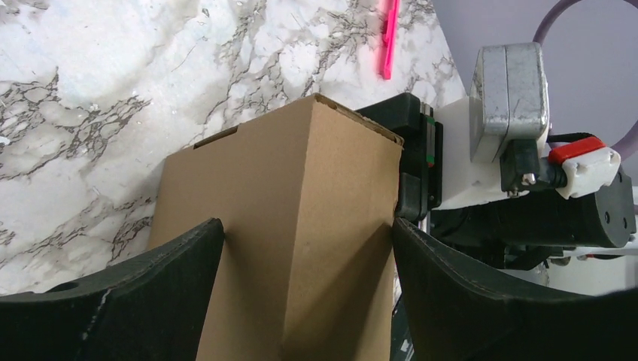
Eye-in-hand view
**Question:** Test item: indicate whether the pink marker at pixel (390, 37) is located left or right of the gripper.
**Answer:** right

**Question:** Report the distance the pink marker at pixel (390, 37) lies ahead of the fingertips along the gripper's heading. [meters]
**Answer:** about 0.390 meters

